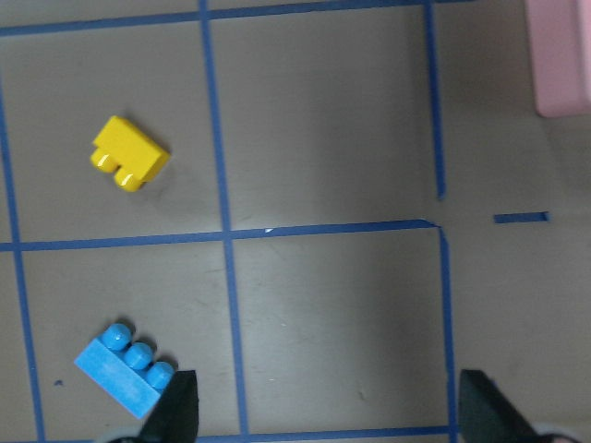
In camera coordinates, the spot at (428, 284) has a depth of forty-eight centimetres.
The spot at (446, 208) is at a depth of forty-seven centimetres.
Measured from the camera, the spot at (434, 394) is forty-nine centimetres away.
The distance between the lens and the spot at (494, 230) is forty-seven centimetres.
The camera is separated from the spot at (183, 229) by forty-eight centimetres.
